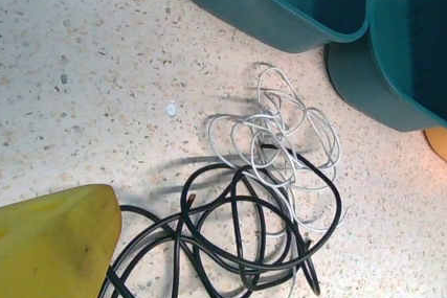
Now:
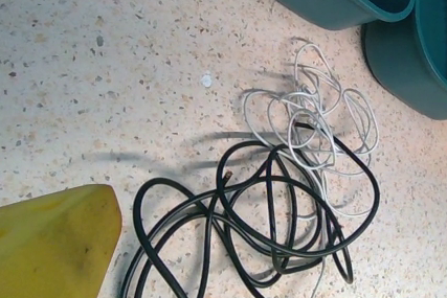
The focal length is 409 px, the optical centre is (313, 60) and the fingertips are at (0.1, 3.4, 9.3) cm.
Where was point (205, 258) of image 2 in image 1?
[174, 280]
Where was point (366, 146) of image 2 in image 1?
[332, 162]
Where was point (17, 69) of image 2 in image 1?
out of view
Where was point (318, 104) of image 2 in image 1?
[280, 124]
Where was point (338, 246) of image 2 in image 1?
[303, 256]
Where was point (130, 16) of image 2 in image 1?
[93, 53]
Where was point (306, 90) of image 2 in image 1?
[268, 112]
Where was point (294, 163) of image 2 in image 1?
[260, 182]
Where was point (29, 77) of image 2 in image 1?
out of view
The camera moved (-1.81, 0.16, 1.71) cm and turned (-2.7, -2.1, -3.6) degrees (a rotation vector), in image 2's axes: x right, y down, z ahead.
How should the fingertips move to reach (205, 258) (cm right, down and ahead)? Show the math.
Match in image 1: (174, 280)
Lens distortion: small
Without the rotation = (174, 280) rotated by (2.7, 2.1, 3.6) degrees = (181, 245)
Disparity in x = 181 − 205 = -24 px
Pixels from centre = 181 − 313 = -132 px
Depth = (focal length × move right − pixels from centre × move ahead) / disparity = (409 × (-1.81) − (-132) × 1.71) / (-24) = (-740.29 − (-225.72)) / (-24) = -514.57 / (-24) = 21.4 cm
Right of the camera = (x − centre x) × depth / focal length = (205 − 313) × 21.4 / 409 = -5.7 cm
Down from the camera = (y − centre y) × depth / focal length = (258 − 60) × 21.4 / 409 = 10.4 cm
Offset = (right, down, depth) − fingertips = (-5.7, 10.4, 21.4) − (0.1, 3.4, 9.3) = (-5.8, 7.0, 12.1) cm
Would closing now pinch that exact spot? no
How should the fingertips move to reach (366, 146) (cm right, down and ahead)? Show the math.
Match in image 1: (332, 162)
Lens distortion: small
Without the rotation = (332, 162) rotated by (2.7, 2.1, 3.6) degrees = (341, 143)
Disparity in x = 341 − 366 = -25 px
Pixels from centre = 341 − 313 = 28 px
Depth = (focal length × move right − pixels from centre × move ahead) / disparity = (409 × (-1.81) − 28 × 1.71) / (-25) = (-740.29 − 47.88) / (-25) = -788.17 / (-25) = 31.5 cm
Right of the camera = (x − centre x) × depth / focal length = (366 − 313) × 31.5 / 409 = 4.1 cm
Down from the camera = (y − centre y) × depth / focal length = (146 − 60) × 31.5 / 409 = 6.6 cm
Offset = (right, down, depth) − fingertips = (4.1, 6.6, 31.5) − (0.1, 3.4, 9.3) = (4.0, 3.2, 22.2) cm
Would closing now pinch that exact spot? no
